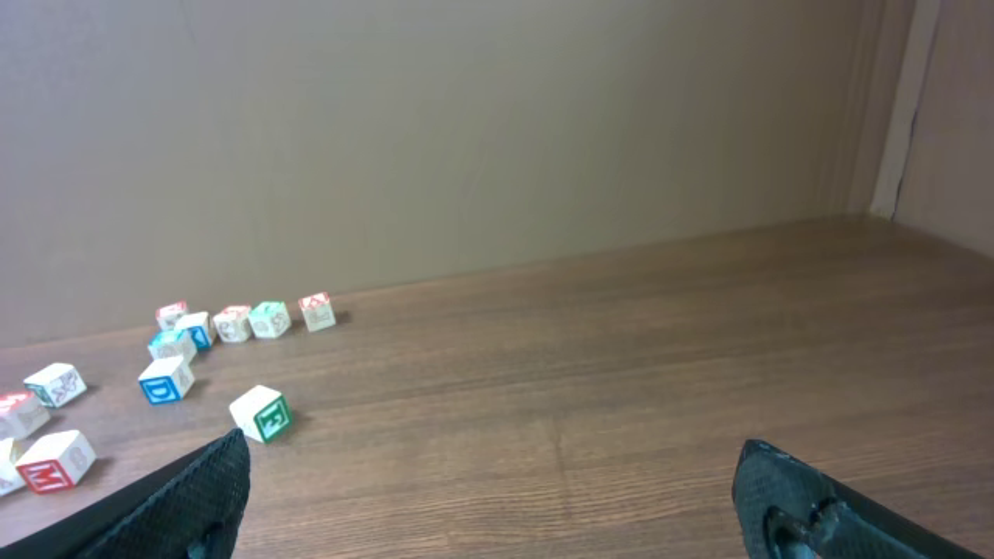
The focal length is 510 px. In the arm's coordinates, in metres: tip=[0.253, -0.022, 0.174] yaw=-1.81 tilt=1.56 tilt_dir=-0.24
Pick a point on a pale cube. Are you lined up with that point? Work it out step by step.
Pale cube: at (260, 410)
Spot straight below the gripper: below the picture
Offset right in the picture: about -0.201 m
Offset up in the picture: about 0.235 m
Picture right, in the arm's axes = (cos(yaw), sin(yaw)) = (cos(-1.81), sin(-1.81)) = (-0.237, -0.972)
Picture up, in the arm's axes = (-sin(yaw), cos(yaw)) = (0.972, -0.237)
Move = offset right * picture right + offset up * picture up = -0.201 * (-0.237, -0.972) + 0.235 * (0.972, -0.237) = (0.276, 0.140) m
New position = tip + move = (0.253, -0.022) + (0.276, 0.140) = (0.529, 0.118) m
Distance to move = sqrt(0.276^2 + 0.140^2) = 0.309 m
Lined up (within 0.02 m)? 0.309 >= 0.02, so no
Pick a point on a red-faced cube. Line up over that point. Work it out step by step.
Red-faced cube: at (53, 465)
Spot straight below the gripper: below the picture
Offset right in the picture: about -0.350 m
Offset up in the picture: about 0.203 m
Picture right, in the arm's axes = (cos(yaw), sin(yaw)) = (cos(-1.81), sin(-1.81)) = (-0.237, -0.972)
Picture up, in the arm's axes = (-sin(yaw), cos(yaw)) = (0.972, -0.237)
Move = offset right * picture right + offset up * picture up = -0.350 * (-0.237, -0.972) + 0.203 * (0.972, -0.237) = (0.280, 0.292) m
New position = tip + move = (0.253, -0.022) + (0.280, 0.292) = (0.533, 0.270) m
Distance to move = sqrt(0.280^2 + 0.292^2) = 0.405 m
Lined up to begin with (within 0.02 m)? 0.405 >= 0.02, so no
